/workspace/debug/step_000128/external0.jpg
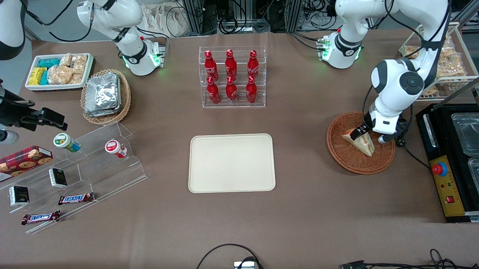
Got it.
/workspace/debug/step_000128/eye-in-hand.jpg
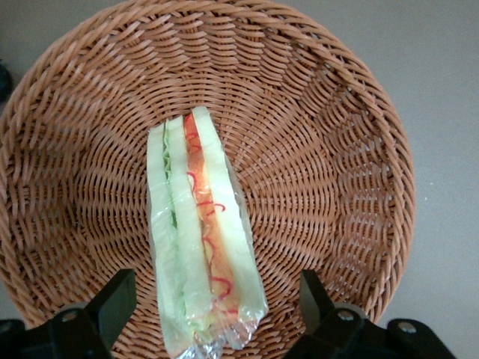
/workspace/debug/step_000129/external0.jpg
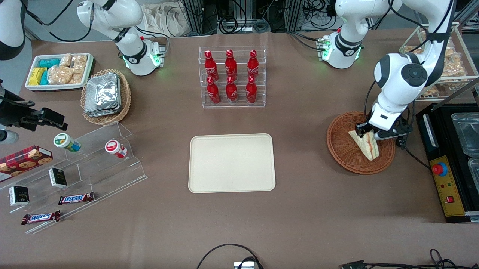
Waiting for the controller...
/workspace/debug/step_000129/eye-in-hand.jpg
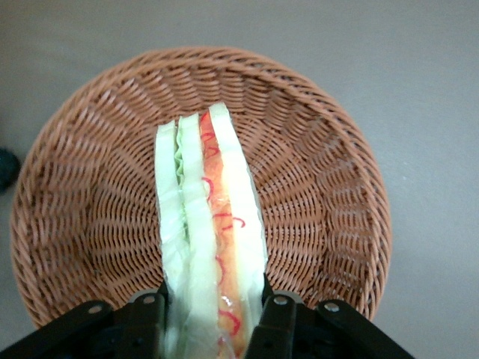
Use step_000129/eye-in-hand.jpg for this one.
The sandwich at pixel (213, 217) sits 14 centimetres from the camera.
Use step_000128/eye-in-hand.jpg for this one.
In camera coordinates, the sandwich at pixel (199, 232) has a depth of 15 centimetres.
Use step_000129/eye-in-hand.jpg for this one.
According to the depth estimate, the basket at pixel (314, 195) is 26 centimetres from the camera.
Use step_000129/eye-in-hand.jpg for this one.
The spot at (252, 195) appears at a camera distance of 15 centimetres.
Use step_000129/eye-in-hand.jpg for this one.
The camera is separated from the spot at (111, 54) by 27 centimetres.
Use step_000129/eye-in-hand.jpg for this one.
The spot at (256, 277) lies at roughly 13 centimetres from the camera.
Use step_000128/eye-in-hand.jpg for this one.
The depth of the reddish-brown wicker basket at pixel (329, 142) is 23 centimetres.
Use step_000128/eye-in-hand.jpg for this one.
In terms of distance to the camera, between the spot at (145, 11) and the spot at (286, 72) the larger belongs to the spot at (286, 72).
